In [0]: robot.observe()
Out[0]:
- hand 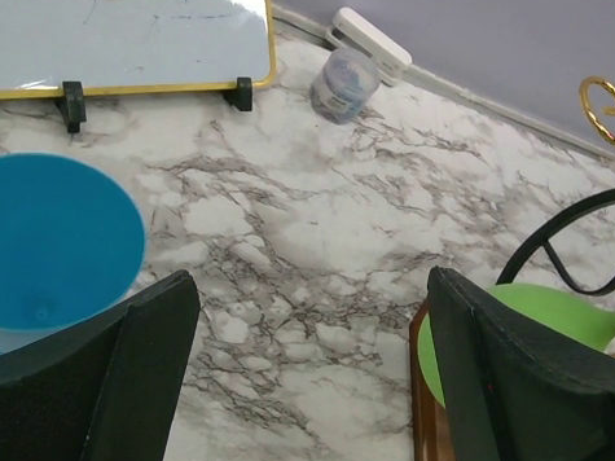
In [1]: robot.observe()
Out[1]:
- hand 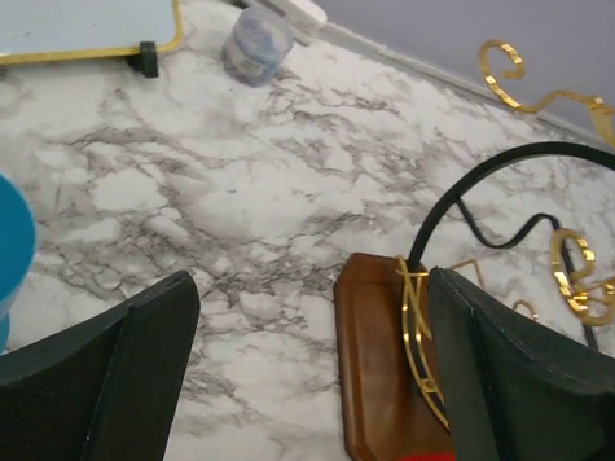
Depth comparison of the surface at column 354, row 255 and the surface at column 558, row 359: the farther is the surface at column 354, row 255.
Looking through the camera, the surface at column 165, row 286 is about 12.8 cm away.
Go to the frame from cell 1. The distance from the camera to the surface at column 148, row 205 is 43.1 cm.
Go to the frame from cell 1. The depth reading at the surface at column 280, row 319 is 45.3 cm.
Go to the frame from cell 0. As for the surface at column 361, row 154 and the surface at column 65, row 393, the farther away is the surface at column 361, row 154.
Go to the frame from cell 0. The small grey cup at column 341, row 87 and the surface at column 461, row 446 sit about 43.4 cm from each other.
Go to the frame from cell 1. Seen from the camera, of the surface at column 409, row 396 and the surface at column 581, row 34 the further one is the surface at column 581, row 34.
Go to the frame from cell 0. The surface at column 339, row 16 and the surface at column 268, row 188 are 23.9 cm apart.
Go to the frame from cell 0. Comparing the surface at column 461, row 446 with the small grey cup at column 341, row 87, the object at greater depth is the small grey cup at column 341, row 87.
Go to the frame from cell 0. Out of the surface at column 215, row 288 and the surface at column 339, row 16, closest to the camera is the surface at column 215, row 288.
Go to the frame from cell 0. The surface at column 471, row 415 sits 10.4 cm from the camera.
